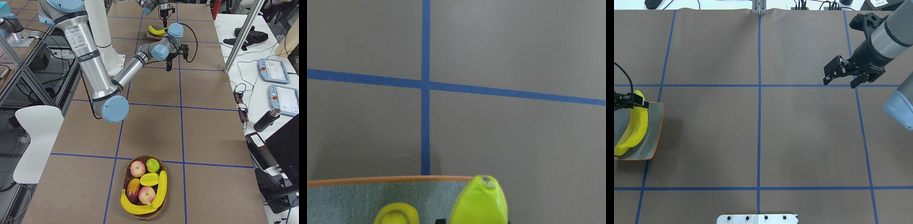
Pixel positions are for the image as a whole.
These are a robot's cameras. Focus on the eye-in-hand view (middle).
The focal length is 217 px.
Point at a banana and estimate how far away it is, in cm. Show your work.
Position in the image: (479, 201)
Opposite edges: (456, 199), (505, 199)
Span in the image = 505 - 456 = 49 px
Real span ≈ 3.4 cm
Depth = focal length · real span / span in the image = 217 · 3.4 / 49 = 15.1 cm
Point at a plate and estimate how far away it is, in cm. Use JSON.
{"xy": [377, 179], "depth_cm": 17.3}
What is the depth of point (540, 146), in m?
0.315
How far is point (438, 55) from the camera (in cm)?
27.4
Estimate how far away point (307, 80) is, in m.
0.216
